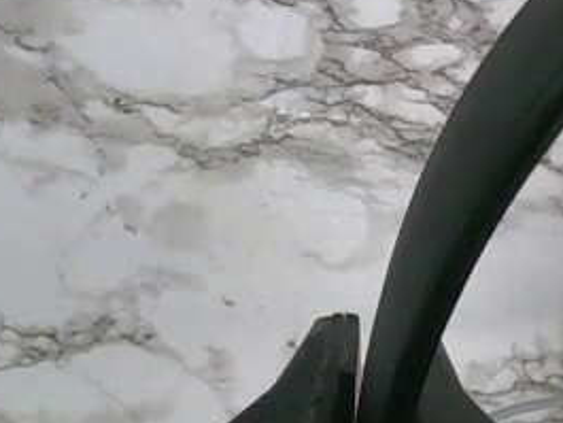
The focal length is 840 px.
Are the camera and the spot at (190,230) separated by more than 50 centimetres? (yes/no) no
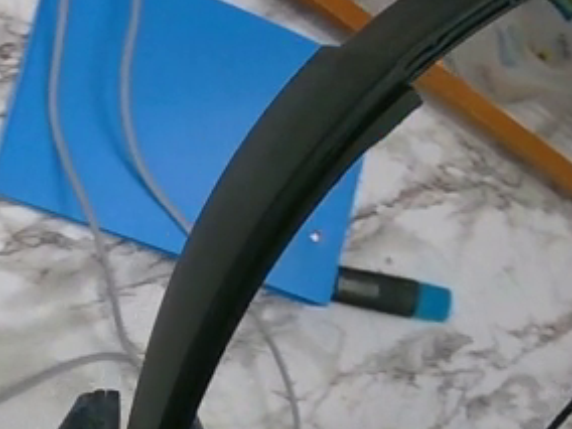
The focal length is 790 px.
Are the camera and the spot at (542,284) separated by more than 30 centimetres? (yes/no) yes
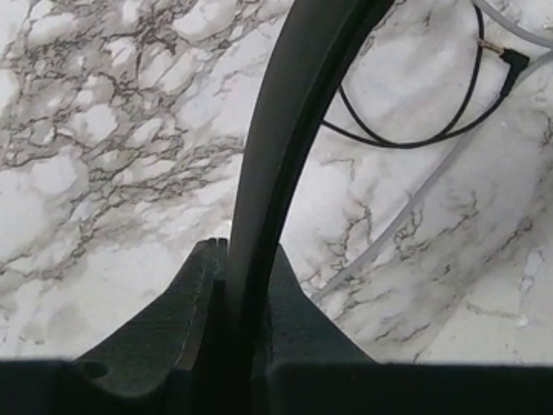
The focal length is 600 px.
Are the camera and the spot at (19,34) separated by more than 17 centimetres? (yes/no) yes
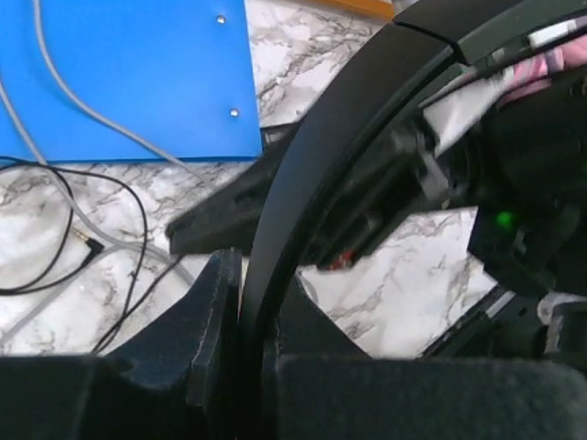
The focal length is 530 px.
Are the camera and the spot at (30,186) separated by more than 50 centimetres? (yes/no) no
